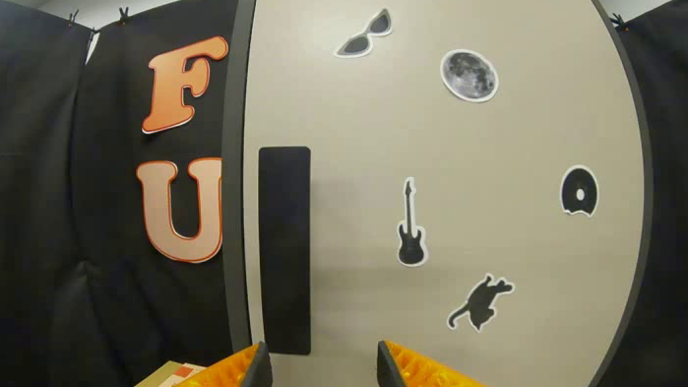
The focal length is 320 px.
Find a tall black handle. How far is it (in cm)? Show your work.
Pixel: (285, 248)
Opposite edges: (260, 251), (309, 251)
Size in pixels = 309 - 260 = 49 px
True size: about 3.2 cm
Depth = focal length * true size / size in pixels = 320 * 3.2 / 49 = 20.9 cm
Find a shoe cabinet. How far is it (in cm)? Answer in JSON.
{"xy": [432, 171], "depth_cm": 19.6}
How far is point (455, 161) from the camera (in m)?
0.194
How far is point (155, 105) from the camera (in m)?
0.828
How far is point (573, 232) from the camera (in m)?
0.186
